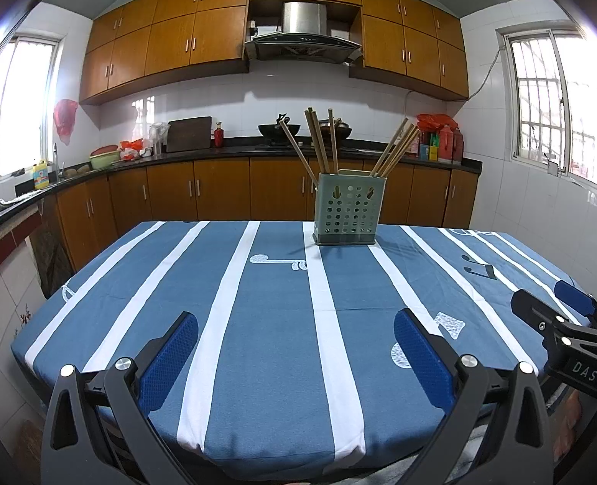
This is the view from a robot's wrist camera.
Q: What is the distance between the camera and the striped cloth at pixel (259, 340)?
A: approximately 9.6 inches
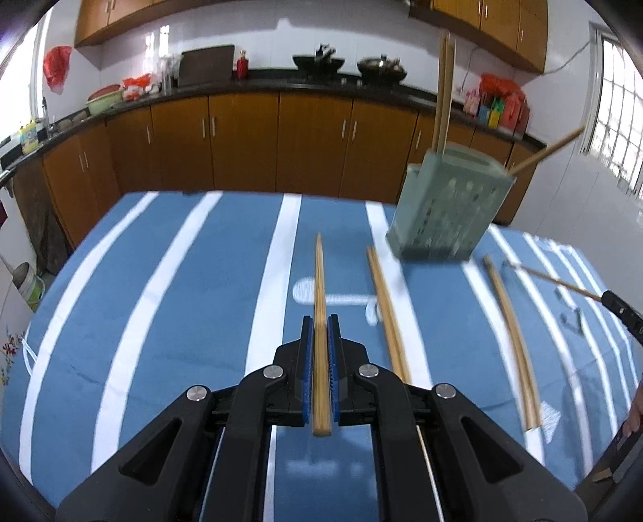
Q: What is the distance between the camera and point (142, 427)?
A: approximately 4.9 inches
